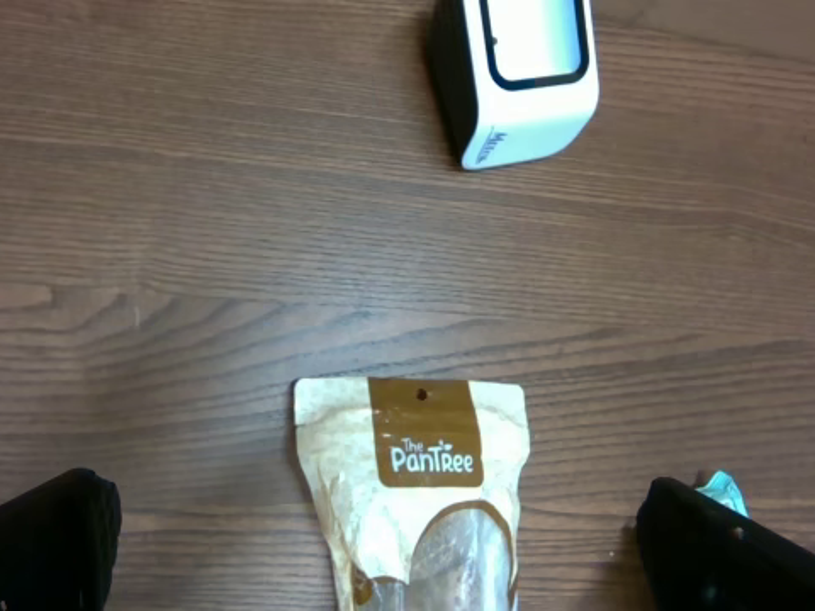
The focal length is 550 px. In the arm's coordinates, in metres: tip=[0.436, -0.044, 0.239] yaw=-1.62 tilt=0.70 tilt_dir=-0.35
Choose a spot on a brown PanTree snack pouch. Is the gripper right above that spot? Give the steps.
Brown PanTree snack pouch: at (411, 443)
Going straight down, the gripper lands at: (271, 445)
Gap right in the picture: about 0.077 m
Gap up in the picture: about 0.002 m
Picture right, in the arm's axes = (cos(yaw), sin(yaw)) = (cos(-1.62), sin(-1.62)) = (-0.049, -0.999)
Picture up, in the arm's axes = (-sin(yaw), cos(yaw)) = (0.999, -0.049)
Move = gap right * picture right + gap up * picture up = 0.077 * (-0.049, -0.999) + 0.002 * (0.999, -0.049) = (-0.002, -0.077) m
Goal = tip + move = (0.436, -0.044) + (-0.002, -0.077) = (0.434, -0.121) m
Length of the move = sqrt((-0.002)^2 + (-0.077)^2) = 0.077 m
Lined up (within 0.02 m)? 0.077 >= 0.02, so no
